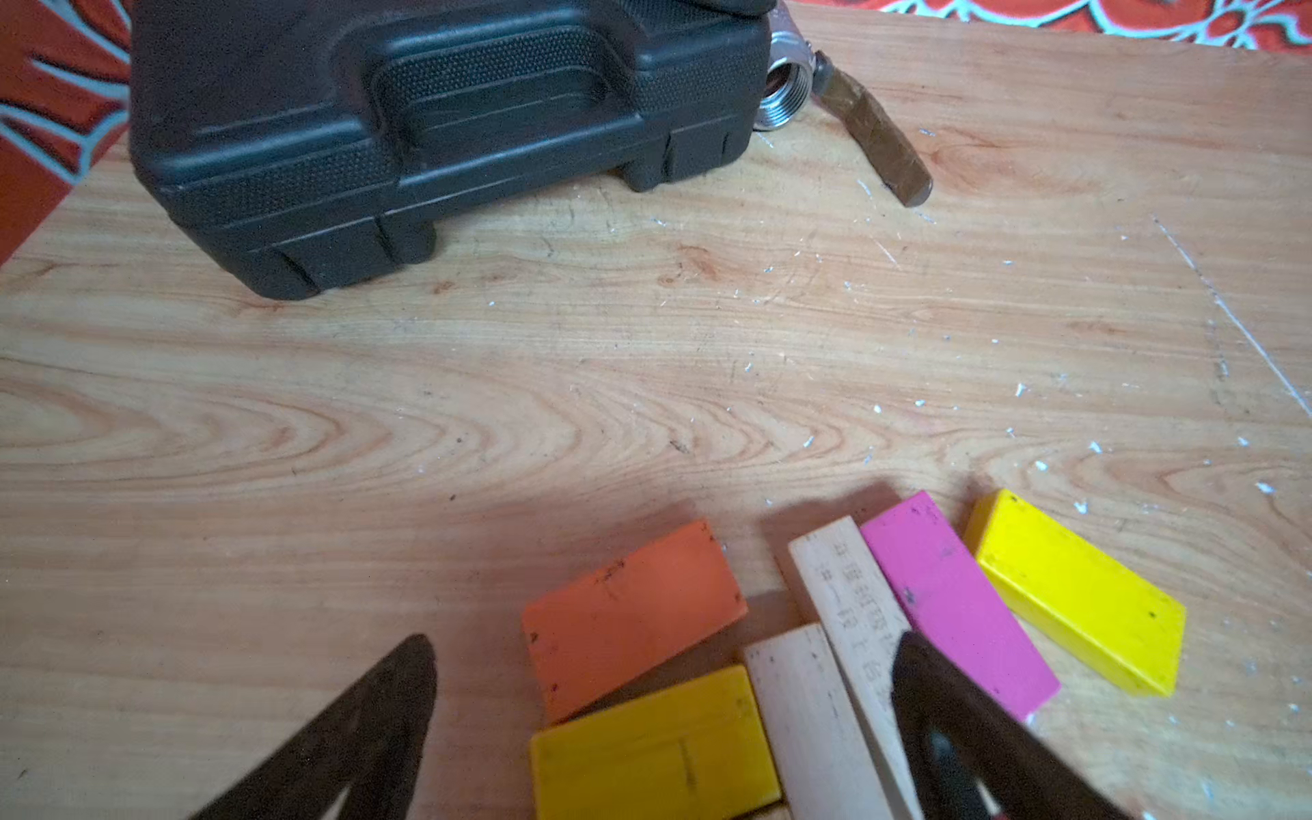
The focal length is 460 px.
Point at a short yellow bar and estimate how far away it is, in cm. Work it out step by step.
Position in the image: (1063, 585)
Edge pixels: (1049, 636), (1104, 553)
Size in pixels = sqrt((1104 - 1049)^2 + (636 - 553)^2) = 100 px
Actual size: about 3.1 cm
Depth = focal length * actual size / size in pixels = 460 * 3.1 / 100 = 14.3 cm
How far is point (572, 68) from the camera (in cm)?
19.0
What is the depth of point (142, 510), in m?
0.15
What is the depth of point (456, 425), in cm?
17.0
